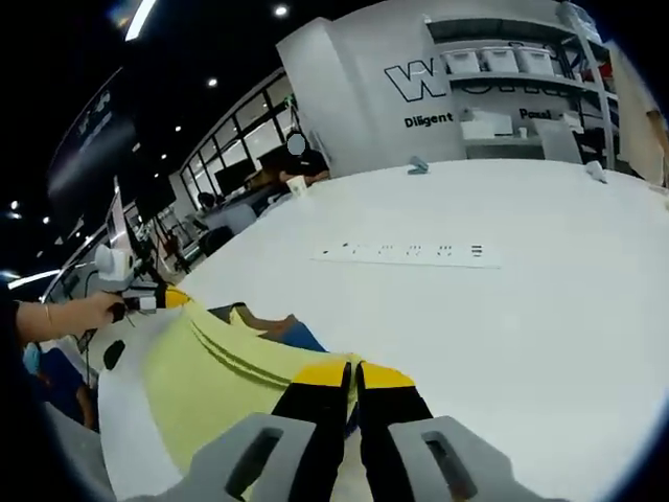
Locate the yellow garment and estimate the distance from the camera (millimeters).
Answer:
(220, 366), 184 millimeters

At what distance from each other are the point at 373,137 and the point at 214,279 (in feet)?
7.48

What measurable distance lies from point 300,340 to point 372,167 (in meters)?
2.40

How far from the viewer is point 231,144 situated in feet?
12.07

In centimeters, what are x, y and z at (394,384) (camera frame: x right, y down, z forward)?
(2.0, 5.1, 8.1)

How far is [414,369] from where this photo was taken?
15.4cm

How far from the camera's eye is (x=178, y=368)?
19.6 cm

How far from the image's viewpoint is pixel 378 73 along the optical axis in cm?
172.7

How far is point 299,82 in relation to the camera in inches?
74.52

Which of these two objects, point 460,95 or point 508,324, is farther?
point 460,95

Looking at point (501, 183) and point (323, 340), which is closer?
point (323, 340)

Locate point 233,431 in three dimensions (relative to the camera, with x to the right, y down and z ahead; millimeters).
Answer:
(-33, 50, 45)

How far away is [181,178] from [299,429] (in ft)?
23.07

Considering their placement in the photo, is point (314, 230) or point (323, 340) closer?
point (323, 340)

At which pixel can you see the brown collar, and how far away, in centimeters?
(273, 326), 24.0 centimeters

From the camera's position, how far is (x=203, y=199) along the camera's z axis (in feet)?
9.67

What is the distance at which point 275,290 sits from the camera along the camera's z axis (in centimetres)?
32.0

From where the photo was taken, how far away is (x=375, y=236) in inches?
14.07

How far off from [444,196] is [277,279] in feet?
1.19
